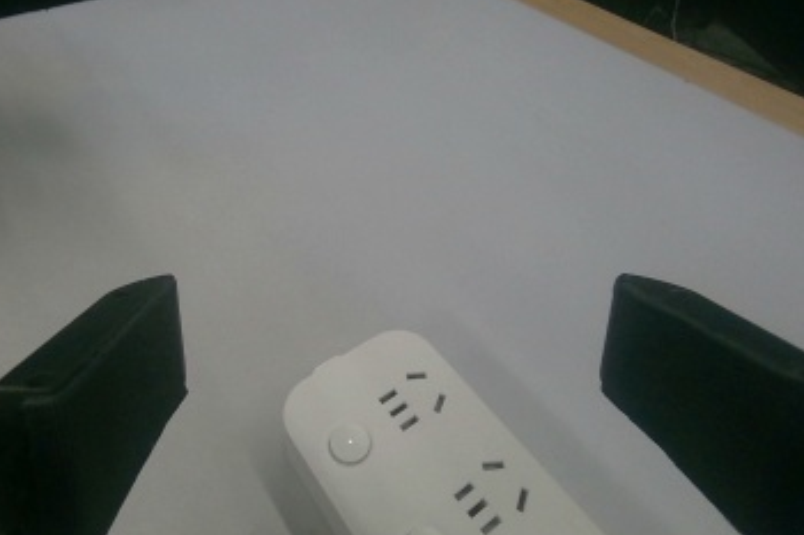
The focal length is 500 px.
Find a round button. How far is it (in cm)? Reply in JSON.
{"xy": [348, 437], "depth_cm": 17.8}
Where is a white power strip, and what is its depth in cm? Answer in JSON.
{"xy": [419, 474], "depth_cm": 17.1}
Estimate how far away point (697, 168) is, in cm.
32.2
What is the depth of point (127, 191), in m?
0.302
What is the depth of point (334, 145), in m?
0.333
